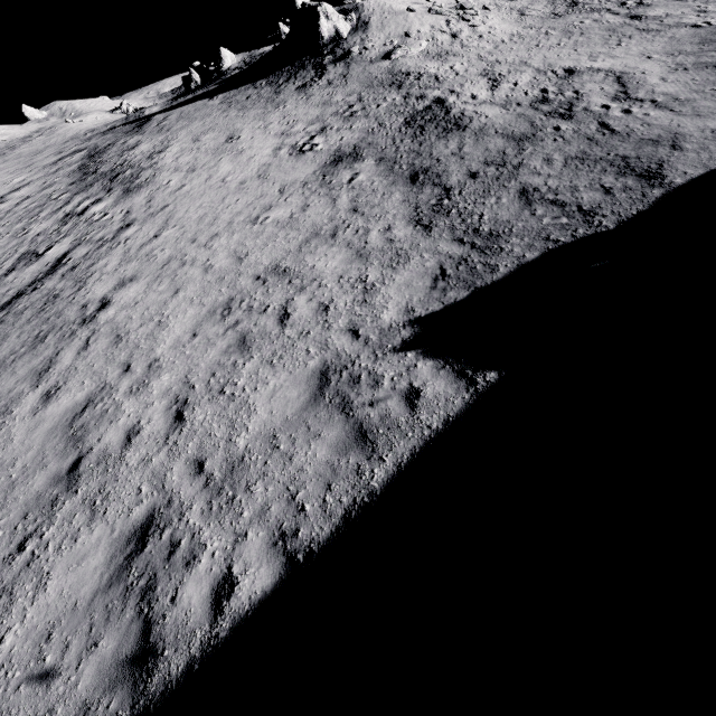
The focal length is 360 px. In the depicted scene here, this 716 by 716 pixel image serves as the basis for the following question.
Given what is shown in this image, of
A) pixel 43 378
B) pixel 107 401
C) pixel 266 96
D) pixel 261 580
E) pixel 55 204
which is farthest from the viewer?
pixel 266 96

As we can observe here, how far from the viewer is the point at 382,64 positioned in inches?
899

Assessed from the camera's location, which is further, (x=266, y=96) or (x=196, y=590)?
(x=266, y=96)

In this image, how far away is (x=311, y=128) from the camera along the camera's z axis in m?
18.5

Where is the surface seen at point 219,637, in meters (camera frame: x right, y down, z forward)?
(-1.77, 3.57, 4.58)

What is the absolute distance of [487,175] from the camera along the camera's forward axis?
465 inches

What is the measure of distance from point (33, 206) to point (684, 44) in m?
32.1

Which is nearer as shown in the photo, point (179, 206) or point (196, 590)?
point (196, 590)

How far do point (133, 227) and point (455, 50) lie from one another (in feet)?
72.2

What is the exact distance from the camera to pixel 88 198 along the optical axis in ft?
59.0

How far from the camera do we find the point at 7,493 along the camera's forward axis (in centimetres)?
709

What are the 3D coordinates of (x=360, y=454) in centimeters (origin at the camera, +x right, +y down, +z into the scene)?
(5, 161, 595)

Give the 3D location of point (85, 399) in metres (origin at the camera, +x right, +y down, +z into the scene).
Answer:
(-6.46, 0.99, 8.48)

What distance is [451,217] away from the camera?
34.6ft

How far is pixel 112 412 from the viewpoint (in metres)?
8.04

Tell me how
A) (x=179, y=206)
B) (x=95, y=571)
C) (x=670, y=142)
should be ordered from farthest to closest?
(x=179, y=206) → (x=670, y=142) → (x=95, y=571)

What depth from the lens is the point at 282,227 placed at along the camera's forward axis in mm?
12203

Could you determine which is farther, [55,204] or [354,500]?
[55,204]

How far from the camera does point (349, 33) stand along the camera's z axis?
27406 mm

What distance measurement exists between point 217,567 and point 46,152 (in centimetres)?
4006

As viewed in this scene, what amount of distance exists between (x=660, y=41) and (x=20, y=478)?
28419mm

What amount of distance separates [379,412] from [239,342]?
420 centimetres

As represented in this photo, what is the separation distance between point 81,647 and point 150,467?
2686 mm
